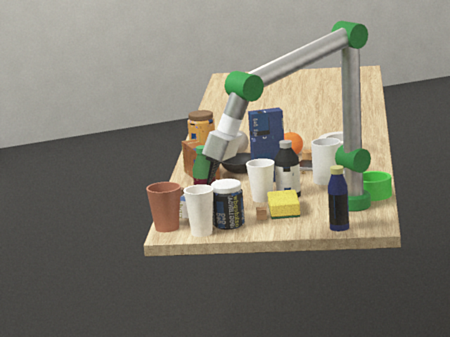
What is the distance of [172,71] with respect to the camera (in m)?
6.557

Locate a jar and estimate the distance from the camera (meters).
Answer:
(228,204), 3.113 meters

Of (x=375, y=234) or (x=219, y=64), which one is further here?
(x=219, y=64)

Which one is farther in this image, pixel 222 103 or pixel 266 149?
pixel 222 103

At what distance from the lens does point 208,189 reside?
311.6 centimetres

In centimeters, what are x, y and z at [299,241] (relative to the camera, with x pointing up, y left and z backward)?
(-16.8, -16.9, -304.6)

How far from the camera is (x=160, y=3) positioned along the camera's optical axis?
644.7 centimetres

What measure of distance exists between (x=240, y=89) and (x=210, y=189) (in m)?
0.345

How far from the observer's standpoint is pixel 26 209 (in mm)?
5434

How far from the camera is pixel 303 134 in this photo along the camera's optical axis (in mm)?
3875

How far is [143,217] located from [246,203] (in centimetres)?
196.4

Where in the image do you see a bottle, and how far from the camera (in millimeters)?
(287,168), 3294 millimeters

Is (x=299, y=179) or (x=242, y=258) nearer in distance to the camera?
(x=299, y=179)

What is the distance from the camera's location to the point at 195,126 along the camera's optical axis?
3.612m

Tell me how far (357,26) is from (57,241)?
2.262 m

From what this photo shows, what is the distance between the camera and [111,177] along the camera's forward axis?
18.960 ft

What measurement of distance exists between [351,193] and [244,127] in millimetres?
851

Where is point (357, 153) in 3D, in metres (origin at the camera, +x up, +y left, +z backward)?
(0.036, -0.313, -3.156)

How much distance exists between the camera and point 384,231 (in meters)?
3.055
